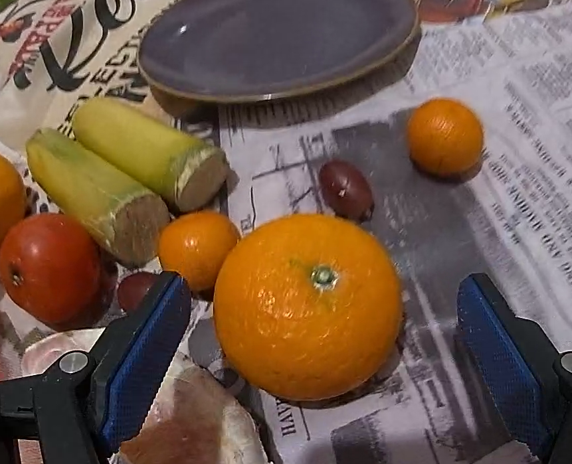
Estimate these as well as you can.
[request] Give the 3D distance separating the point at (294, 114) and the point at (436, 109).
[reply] 7.9 centimetres.
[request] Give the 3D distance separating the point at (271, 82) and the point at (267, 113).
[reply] 2.2 centimetres.
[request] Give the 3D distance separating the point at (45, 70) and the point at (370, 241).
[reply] 32.6 centimetres.
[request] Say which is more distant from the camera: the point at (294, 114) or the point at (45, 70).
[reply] The point at (45, 70).
